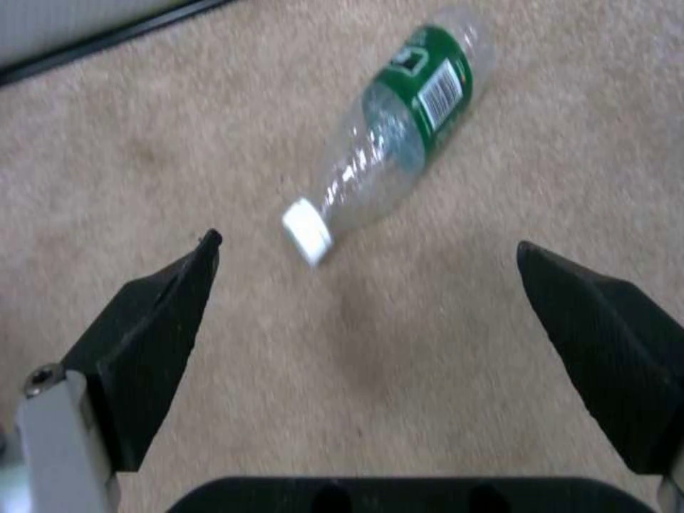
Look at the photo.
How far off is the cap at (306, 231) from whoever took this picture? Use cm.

21.7 cm

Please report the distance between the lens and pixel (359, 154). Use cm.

23.2 cm

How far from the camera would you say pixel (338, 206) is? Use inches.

9.1 in

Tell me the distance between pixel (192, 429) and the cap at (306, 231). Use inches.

4.5 in

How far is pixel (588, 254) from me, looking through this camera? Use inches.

8.5 in

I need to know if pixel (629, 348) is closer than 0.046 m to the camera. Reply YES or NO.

NO

